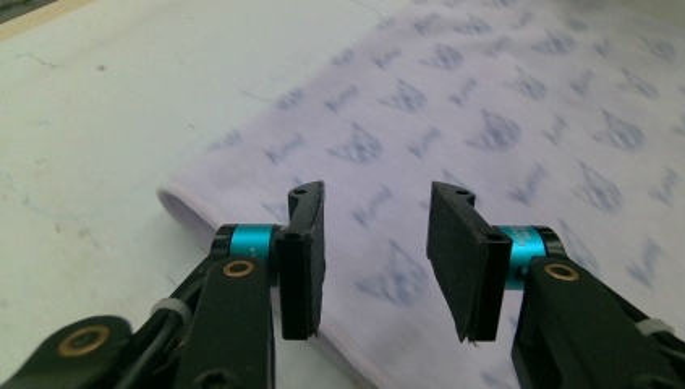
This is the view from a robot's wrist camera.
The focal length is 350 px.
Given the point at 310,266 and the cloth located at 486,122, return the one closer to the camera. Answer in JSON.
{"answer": "point at 310,266"}
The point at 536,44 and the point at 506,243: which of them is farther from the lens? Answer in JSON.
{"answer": "point at 536,44"}
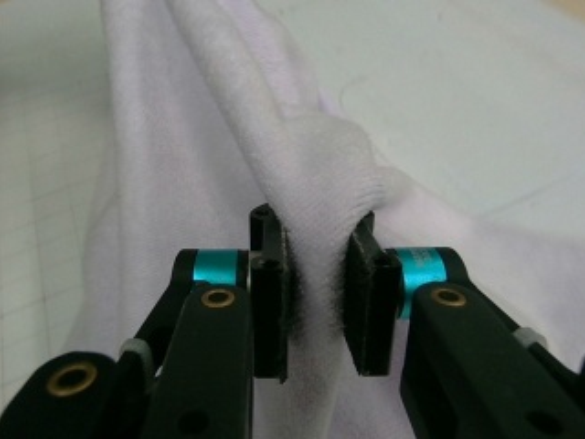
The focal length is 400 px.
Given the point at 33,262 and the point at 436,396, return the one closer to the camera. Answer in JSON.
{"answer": "point at 436,396"}
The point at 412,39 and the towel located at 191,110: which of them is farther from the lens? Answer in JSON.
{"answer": "point at 412,39"}
